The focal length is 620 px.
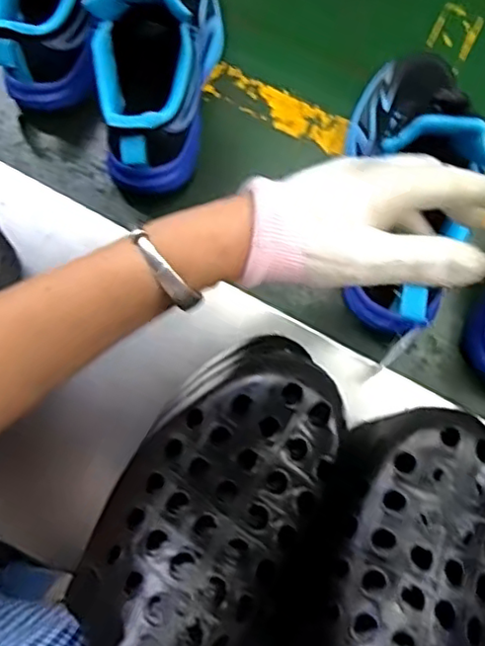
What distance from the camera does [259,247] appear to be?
0.29m

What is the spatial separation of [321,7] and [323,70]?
0.07m

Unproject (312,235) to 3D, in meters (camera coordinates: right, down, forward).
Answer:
(0.033, -0.042, 0.285)

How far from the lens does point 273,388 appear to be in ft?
0.94

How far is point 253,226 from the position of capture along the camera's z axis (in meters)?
0.29

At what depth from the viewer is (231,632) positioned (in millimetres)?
274

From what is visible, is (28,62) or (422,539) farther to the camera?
(28,62)

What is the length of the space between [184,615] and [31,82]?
42.8 centimetres

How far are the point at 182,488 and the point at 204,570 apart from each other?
0.03 m

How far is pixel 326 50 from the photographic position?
676 mm

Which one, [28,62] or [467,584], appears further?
[28,62]

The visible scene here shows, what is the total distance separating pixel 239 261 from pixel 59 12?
0.33 m

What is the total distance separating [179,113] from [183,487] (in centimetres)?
29.9

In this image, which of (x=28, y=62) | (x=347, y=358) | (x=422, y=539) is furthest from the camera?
(x=347, y=358)

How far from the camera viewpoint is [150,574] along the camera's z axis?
0.27 metres

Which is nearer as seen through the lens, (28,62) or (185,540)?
(185,540)

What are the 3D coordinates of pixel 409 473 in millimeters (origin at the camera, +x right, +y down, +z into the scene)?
(72, 62, 278)

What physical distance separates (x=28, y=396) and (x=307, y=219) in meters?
0.17

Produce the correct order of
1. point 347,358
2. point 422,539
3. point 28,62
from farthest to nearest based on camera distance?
point 347,358, point 28,62, point 422,539

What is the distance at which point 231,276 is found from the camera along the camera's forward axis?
30.3 cm

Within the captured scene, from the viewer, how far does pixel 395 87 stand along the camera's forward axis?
507 millimetres

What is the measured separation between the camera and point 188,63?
460 millimetres

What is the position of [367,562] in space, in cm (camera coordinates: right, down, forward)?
(5.1, 9.3, 26.7)
